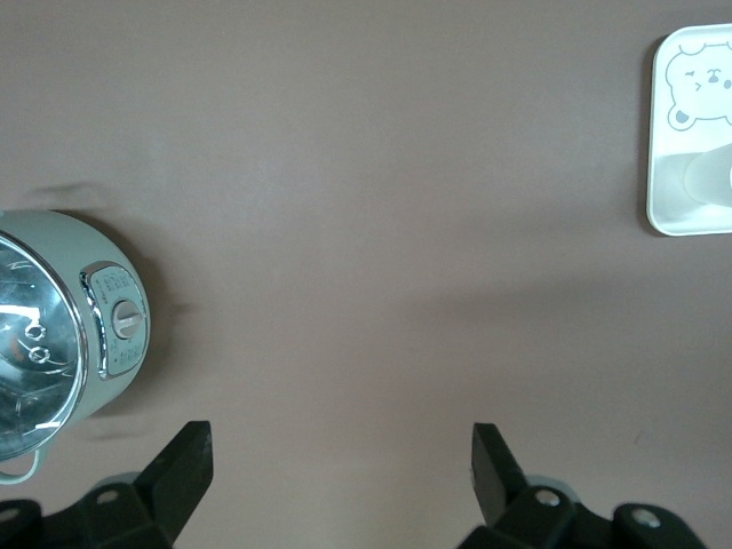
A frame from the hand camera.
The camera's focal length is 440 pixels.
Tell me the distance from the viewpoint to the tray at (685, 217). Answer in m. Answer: 0.506 m
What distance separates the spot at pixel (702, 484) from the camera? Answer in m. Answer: 0.562 m
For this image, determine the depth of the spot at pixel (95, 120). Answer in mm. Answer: 510 mm
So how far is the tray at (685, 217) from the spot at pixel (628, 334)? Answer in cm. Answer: 14.9 cm
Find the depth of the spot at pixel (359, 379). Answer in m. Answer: 0.553 m
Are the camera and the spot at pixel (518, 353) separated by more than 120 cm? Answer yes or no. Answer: No
